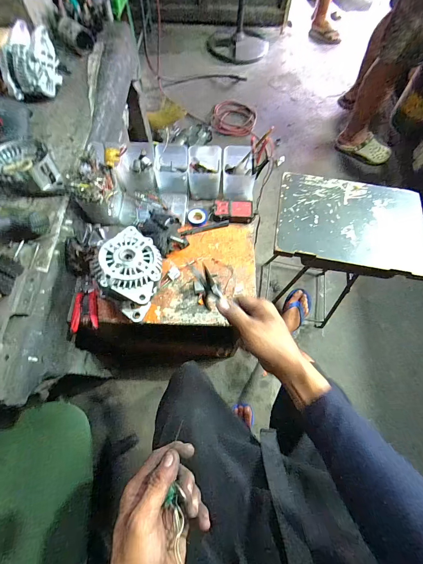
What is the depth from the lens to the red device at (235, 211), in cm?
72.9
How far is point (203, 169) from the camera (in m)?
0.709
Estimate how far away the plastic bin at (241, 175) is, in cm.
74.6
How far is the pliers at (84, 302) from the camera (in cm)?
63.3
